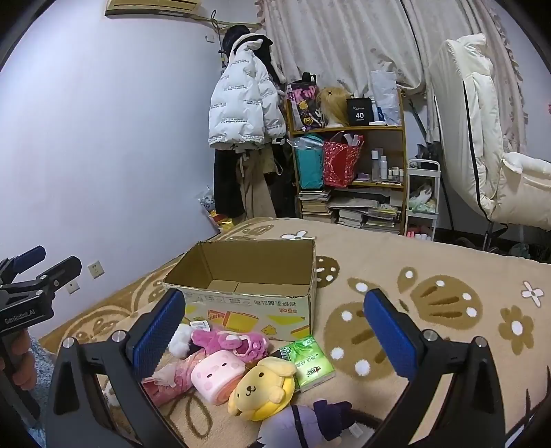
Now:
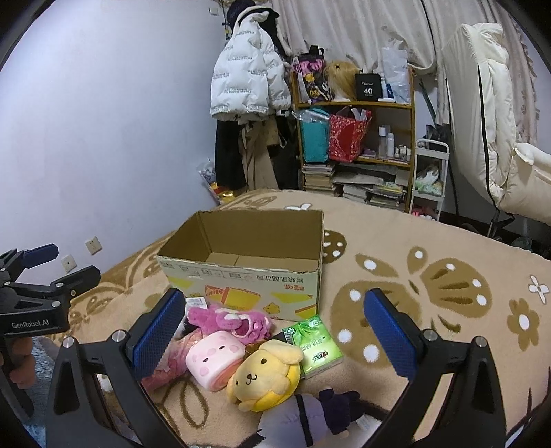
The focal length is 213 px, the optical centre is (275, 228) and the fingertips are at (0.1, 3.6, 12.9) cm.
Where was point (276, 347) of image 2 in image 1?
[272, 362]
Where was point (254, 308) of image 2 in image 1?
[253, 330]
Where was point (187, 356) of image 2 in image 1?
[192, 373]
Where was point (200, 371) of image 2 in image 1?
[204, 386]
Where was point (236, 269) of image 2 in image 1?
[235, 295]
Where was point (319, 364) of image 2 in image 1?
[313, 378]
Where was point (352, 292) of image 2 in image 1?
[344, 313]
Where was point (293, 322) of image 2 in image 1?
[289, 341]
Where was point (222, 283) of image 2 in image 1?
[223, 307]
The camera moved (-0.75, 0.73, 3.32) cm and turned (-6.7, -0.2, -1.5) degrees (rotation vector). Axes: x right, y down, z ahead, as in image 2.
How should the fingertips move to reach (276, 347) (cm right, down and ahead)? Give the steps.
Match in image 1: (272, 362)
Lens distortion: too large to triangulate
Estimated depth ≈ 18.9 cm
Right of the camera ≈ 0.1 cm
Down from the camera ≈ 11.9 cm
Offset = (right, down, depth) − fingertips = (0.1, 11.9, 18.9) − (0.1, 3.6, 12.9) = (0.0, 8.3, 6.0) cm
If I closed now, would that point be between the fingertips? no
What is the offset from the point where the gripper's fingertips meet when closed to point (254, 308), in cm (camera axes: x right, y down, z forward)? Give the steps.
Match in image 1: (253, 330)
Lens distortion: small
With the camera's turn undone = (253, 330) rotated by (6.7, 0.2, 1.5) degrees = (253, 300)
Disparity in y = 300 − 308 = -8 px, too small to triangulate
Estimated depth ≈ 30.0 cm
Right of the camera ≈ -3.1 cm
Down from the camera ≈ 11.9 cm
Offset = (right, down, depth) − fingertips = (-3.1, 11.9, 30.0) − (0.1, 3.6, 12.9) = (-3.2, 8.3, 17.1) cm
If I closed now, would that point be between the fingertips? no
